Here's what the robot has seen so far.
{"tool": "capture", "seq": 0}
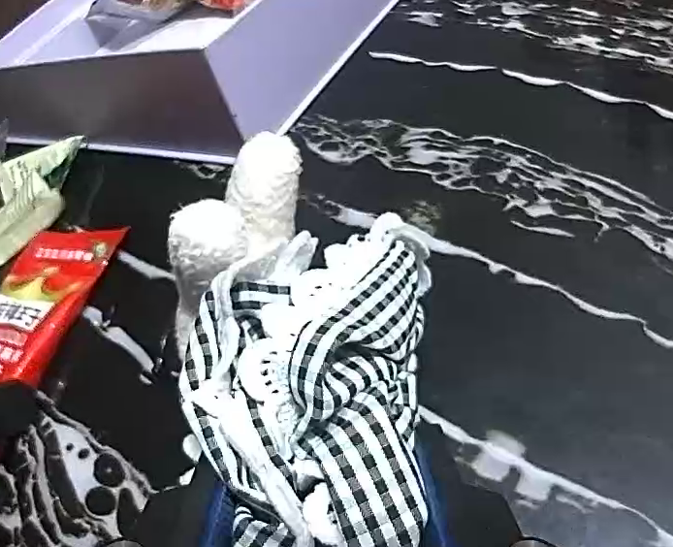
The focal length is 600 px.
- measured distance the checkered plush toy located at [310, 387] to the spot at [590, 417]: 8 cm
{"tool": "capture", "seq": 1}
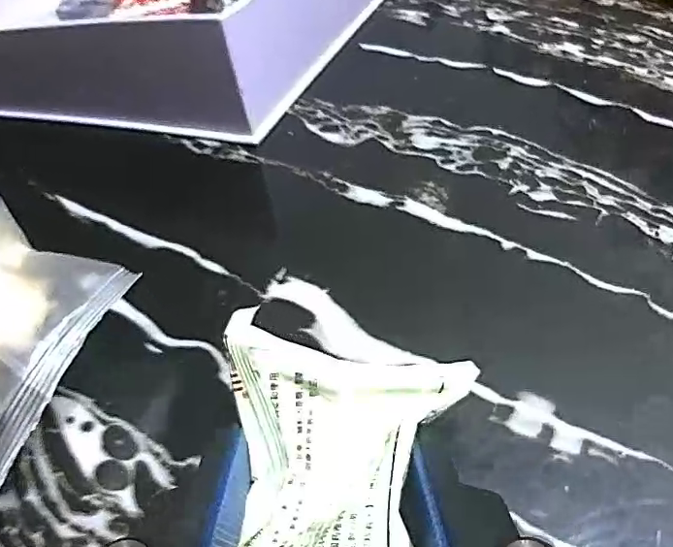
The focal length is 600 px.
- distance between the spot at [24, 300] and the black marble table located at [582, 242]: 17 cm
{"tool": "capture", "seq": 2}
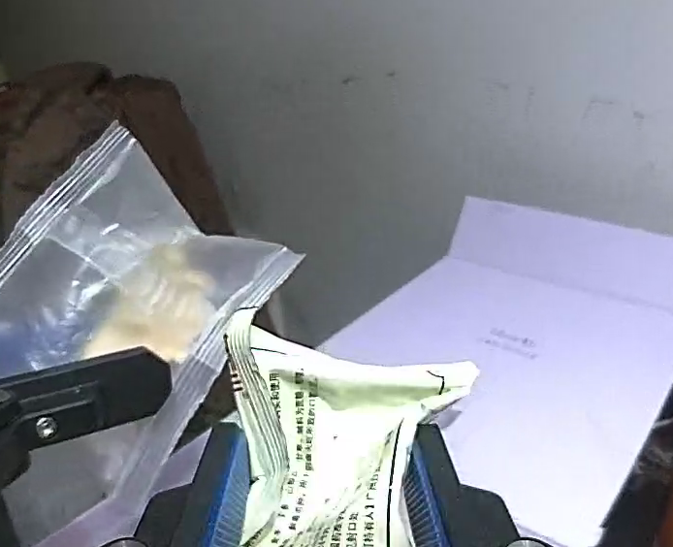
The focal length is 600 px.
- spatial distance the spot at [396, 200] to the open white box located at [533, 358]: 34 cm
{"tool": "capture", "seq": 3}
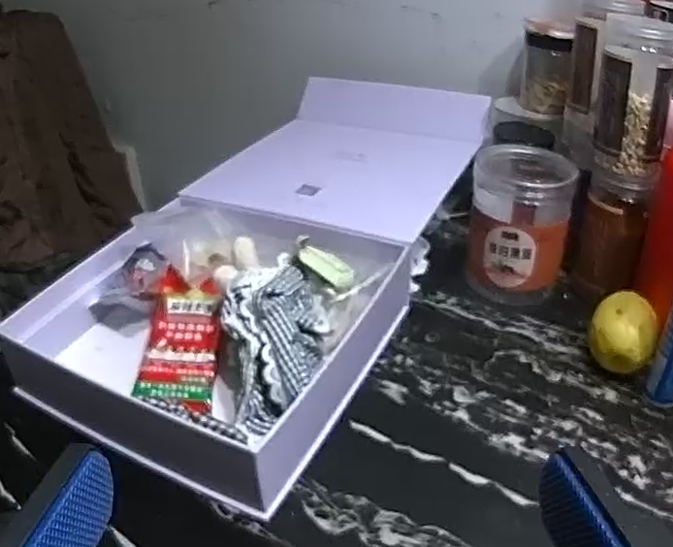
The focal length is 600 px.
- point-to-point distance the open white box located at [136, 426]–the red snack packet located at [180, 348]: 8 cm
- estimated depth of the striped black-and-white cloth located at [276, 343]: 35 cm
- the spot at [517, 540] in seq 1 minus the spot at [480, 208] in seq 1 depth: -12 cm
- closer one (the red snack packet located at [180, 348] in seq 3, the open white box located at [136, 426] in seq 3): the open white box
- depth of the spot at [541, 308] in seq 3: 48 cm
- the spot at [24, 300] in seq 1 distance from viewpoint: 14 cm
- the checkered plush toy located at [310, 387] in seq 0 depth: 11 cm
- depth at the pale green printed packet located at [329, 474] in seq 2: 11 cm
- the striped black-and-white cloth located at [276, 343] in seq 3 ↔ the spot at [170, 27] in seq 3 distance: 69 cm
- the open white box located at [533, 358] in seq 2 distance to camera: 37 cm
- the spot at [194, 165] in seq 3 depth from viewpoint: 97 cm
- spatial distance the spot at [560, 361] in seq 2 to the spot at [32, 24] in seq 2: 181 cm
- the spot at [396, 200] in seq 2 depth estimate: 67 cm
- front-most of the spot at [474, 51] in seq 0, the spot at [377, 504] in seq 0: the spot at [377, 504] in seq 0
